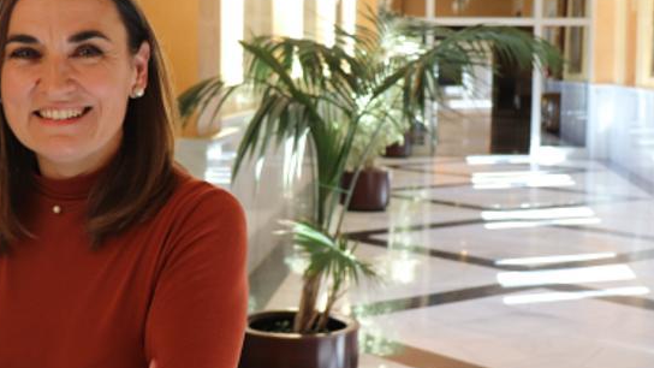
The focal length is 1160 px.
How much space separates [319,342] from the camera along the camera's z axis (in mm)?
4203

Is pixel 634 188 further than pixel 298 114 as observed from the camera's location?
Yes

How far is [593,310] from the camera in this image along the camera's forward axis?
6.50 metres

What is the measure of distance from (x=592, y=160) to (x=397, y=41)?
474 inches

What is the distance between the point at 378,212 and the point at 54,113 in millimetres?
9186

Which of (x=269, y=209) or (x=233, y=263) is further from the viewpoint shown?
(x=269, y=209)

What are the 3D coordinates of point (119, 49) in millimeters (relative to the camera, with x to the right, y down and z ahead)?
(-285, -184, 1575)

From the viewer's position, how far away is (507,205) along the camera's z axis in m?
11.4

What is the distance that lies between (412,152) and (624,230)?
7678mm

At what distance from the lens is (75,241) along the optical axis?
5.07 ft

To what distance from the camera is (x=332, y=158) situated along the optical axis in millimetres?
4277

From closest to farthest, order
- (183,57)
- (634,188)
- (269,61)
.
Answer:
(269,61)
(183,57)
(634,188)

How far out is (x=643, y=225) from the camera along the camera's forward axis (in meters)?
9.89

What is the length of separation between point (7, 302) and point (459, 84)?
2782 mm

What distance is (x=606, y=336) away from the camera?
19.3ft

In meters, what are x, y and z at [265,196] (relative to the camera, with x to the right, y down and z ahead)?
(-0.42, 0.09, 7.84)

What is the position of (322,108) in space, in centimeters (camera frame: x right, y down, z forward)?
(-2, -31, 472)

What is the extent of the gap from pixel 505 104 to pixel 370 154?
13.2 m

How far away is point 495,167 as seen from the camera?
15393 millimetres

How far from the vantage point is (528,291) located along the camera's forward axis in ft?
23.1

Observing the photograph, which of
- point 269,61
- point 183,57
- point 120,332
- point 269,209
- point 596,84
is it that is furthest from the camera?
point 596,84

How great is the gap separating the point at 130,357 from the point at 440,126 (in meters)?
18.0

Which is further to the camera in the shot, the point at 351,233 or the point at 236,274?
the point at 351,233
